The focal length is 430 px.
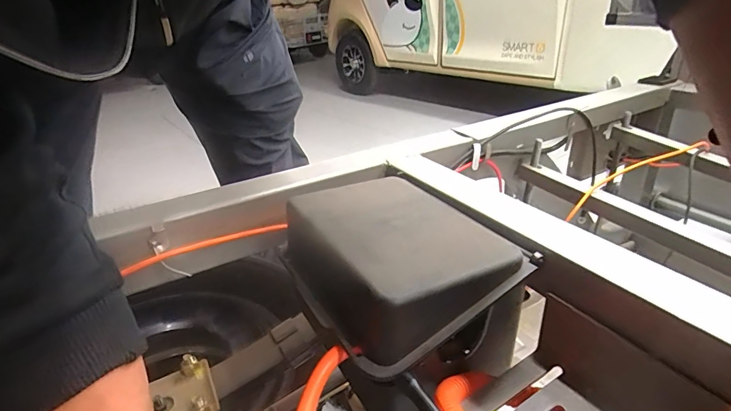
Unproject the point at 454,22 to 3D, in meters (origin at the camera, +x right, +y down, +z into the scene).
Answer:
(0.551, -1.130, 2.643)

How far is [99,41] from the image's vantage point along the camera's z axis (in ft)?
1.110

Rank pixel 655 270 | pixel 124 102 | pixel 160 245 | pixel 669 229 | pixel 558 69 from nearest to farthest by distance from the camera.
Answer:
pixel 655 270 < pixel 160 245 < pixel 669 229 < pixel 124 102 < pixel 558 69

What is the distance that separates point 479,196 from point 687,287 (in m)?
0.176

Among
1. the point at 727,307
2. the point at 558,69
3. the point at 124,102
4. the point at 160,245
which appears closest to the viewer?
the point at 727,307

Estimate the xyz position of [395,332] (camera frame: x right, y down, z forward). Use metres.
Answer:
(0.018, 0.075, 0.251)

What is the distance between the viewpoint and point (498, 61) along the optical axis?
2429 mm

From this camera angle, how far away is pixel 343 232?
0.999ft

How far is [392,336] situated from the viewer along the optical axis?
25.1 cm

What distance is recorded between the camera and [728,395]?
21.1 cm

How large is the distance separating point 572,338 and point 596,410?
0.044 meters

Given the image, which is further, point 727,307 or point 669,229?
point 669,229

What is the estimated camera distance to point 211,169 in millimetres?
714

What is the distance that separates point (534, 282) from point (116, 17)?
0.383m

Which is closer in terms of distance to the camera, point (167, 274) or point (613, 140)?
point (167, 274)

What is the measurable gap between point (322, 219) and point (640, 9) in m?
0.743

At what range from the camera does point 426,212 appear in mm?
354

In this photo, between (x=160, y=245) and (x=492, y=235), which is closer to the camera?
(x=492, y=235)

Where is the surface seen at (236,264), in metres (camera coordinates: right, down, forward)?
(-0.158, 0.073, 0.527)

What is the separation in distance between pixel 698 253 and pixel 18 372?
0.524 m

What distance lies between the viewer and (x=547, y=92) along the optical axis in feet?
7.322

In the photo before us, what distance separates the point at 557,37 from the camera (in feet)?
7.088

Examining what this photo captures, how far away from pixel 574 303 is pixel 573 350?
34 millimetres
